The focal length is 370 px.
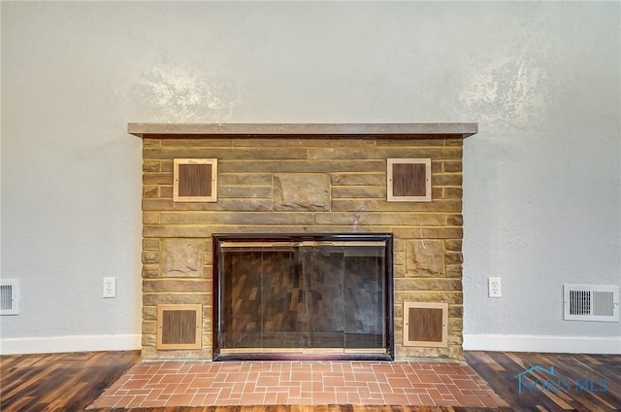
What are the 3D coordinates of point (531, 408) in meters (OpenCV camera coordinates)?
(1.06, 0.98, 1.76)

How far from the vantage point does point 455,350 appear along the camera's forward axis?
7.38 ft

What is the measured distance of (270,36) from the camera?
246 centimetres

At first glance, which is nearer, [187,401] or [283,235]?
[187,401]

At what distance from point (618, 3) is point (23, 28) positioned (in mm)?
3950

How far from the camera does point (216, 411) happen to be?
5.65 ft

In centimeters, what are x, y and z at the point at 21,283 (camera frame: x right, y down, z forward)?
(-190, 51, 240)

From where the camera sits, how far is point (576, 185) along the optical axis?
7.97 ft

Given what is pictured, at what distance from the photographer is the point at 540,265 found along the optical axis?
8.01 ft

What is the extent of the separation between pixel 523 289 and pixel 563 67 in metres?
1.50

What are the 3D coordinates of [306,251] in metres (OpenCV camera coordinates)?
(-0.03, 0.28, 2.27)

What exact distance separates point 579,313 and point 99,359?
10.3 ft

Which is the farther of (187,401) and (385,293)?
(385,293)

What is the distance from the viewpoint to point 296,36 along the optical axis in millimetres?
2461

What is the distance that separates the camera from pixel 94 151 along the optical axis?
7.96 feet

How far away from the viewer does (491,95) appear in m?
2.45

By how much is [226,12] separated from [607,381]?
3.21m

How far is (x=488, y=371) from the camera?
7.03 feet

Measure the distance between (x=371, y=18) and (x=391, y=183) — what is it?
114 cm

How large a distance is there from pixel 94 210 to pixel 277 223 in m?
1.24

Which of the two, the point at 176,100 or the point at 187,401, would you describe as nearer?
the point at 187,401
